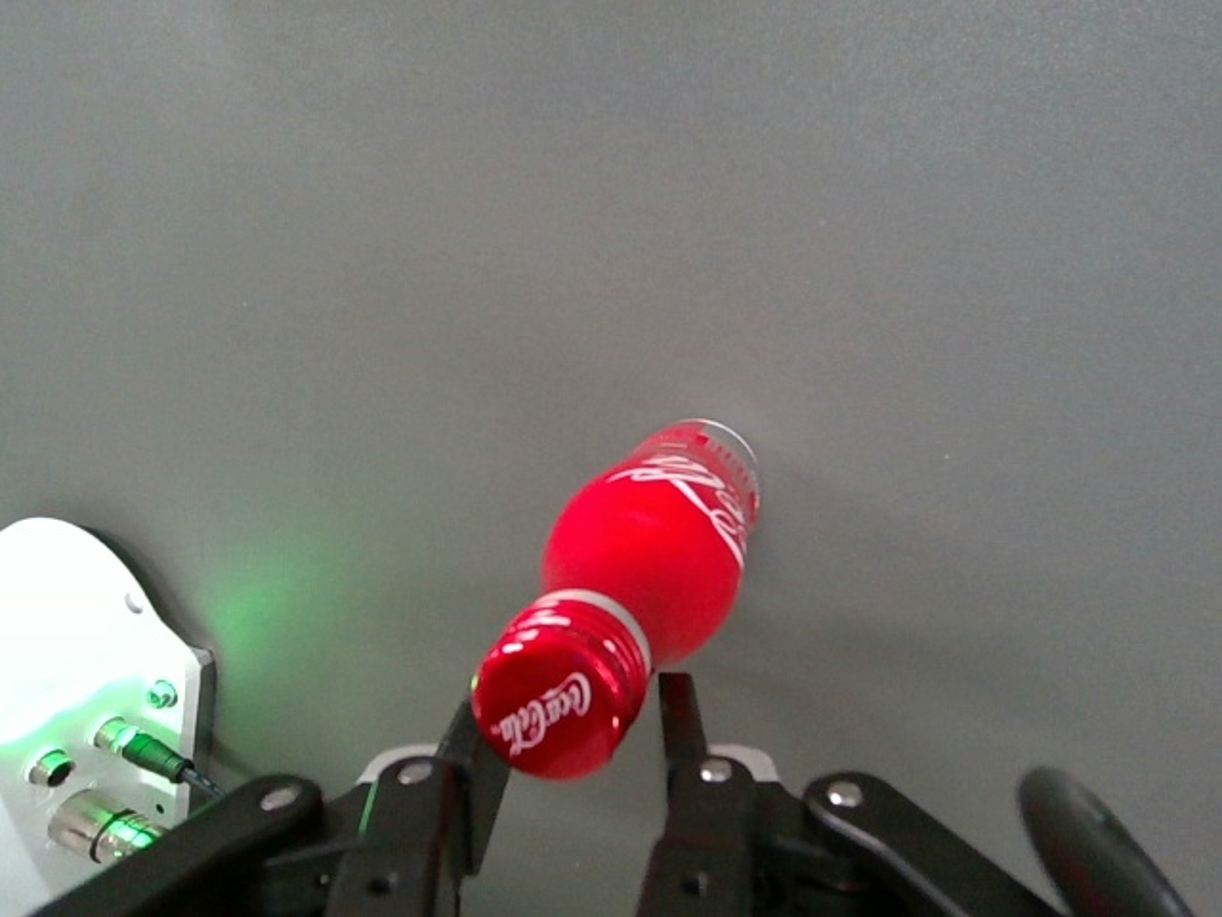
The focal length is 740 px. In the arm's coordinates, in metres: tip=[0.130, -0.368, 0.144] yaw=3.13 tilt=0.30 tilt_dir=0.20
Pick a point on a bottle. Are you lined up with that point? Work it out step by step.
Bottle: at (646, 549)
Going straight down, the gripper lands at: (708, 518)
Gap right in the picture ≈ 0.012 m (measured in the arm's xy plane; from this camera angle, the point appears left of the landing spot)
Gap up in the picture ≈ 0.030 m (measured in the arm's xy plane; from this camera angle, the point appears below the landing spot)
Picture right, in the arm's axes = (cos(yaw), sin(yaw)) = (cos(3.13), sin(3.13)) = (-1.000, 0.012)
Picture up, in the arm's axes = (-sin(yaw), cos(yaw)) = (-0.012, -1.000)
Move = gap right × picture right + gap up × picture up = 0.012 × (-1.000, 0.012) + 0.030 × (-0.012, -1.000) = (-0.012, -0.030) m
New position = tip + move = (0.130, -0.368) + (-0.012, -0.030) = (0.118, -0.398) m
Length of the move = √((-0.012)² + (-0.030)²) = 0.032 m
Lined up (within 0.02 m)? 0.032 ≥ 0.02, so no
